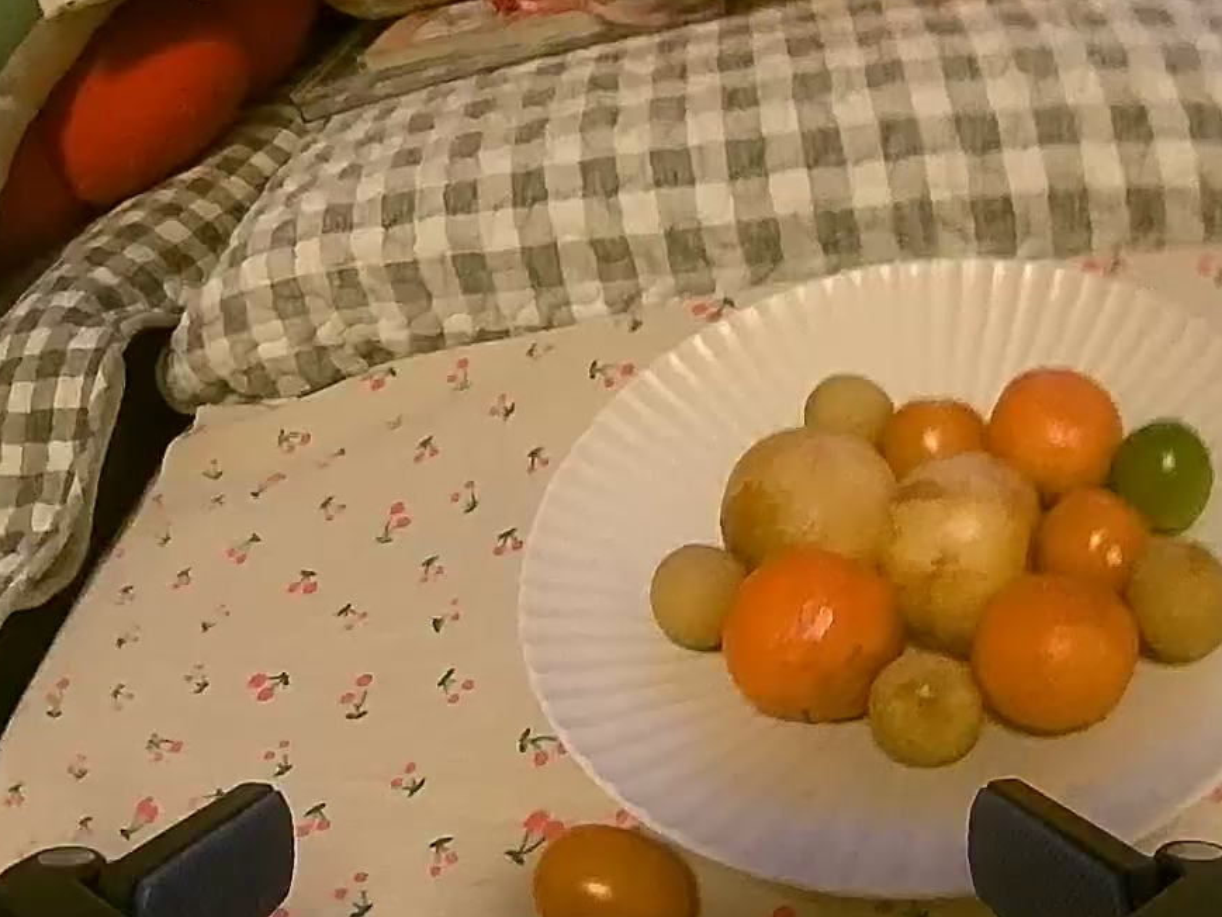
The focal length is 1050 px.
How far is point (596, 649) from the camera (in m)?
0.265
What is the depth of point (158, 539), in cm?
42.2
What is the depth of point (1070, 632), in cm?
20.4
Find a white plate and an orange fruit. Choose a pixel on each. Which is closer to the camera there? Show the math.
White plate: pixel (626, 604), depth ≈ 27.9 cm
Orange fruit: pixel (615, 888), depth ≈ 23.1 cm
Depths: 23.1 < 27.9
Closer to the camera: orange fruit
